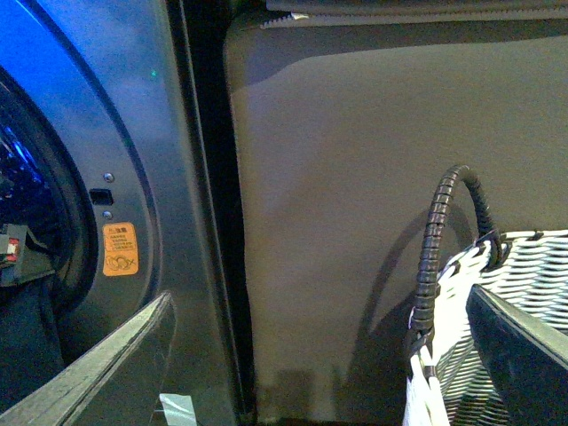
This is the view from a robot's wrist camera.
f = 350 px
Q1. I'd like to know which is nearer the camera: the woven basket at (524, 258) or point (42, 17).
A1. Point (42, 17), I think.

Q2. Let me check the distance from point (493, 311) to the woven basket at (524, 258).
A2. About 9.9 inches.

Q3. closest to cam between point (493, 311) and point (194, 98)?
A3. Point (493, 311) is closest.

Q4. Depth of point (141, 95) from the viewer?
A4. Point (141, 95) sits about 9.9 inches away.

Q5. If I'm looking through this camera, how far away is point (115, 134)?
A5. Somewhere near 10.5 inches.

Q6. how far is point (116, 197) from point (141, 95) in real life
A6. Roughly 3.7 inches.

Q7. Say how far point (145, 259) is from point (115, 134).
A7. About 4.7 inches apart.

